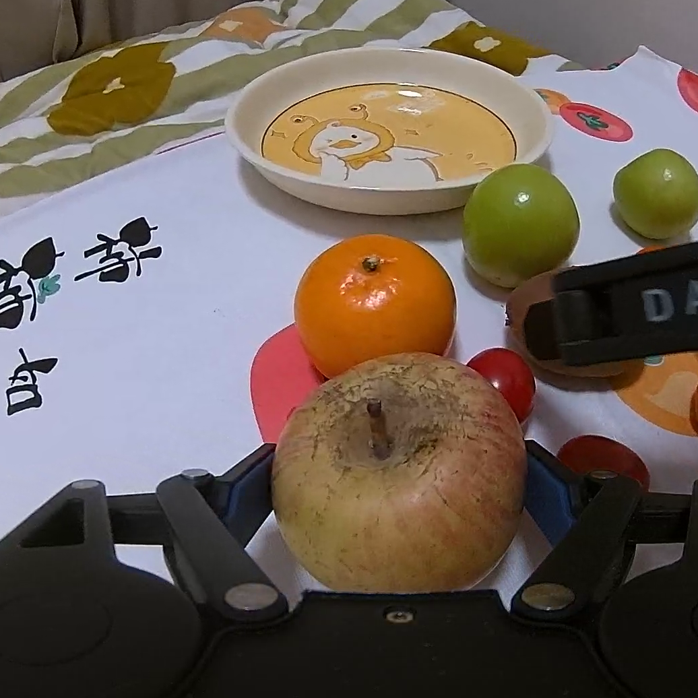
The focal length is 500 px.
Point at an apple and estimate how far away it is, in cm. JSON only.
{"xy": [401, 471], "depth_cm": 11.0}
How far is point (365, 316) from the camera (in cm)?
16.7
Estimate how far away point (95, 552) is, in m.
0.064
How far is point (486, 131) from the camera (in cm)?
31.4
